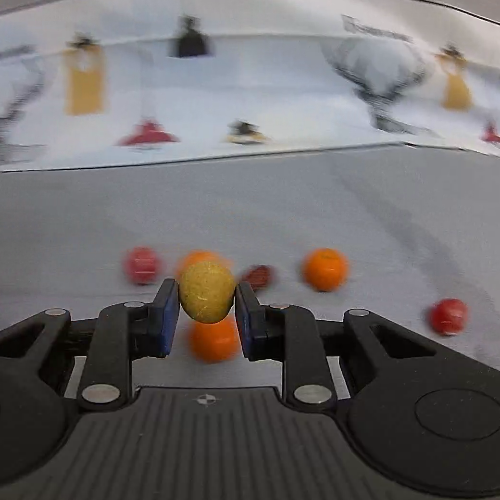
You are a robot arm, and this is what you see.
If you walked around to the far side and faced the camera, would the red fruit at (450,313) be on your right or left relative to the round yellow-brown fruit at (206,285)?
left
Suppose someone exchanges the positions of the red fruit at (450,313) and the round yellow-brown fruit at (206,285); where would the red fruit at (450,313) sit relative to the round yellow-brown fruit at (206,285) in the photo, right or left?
left
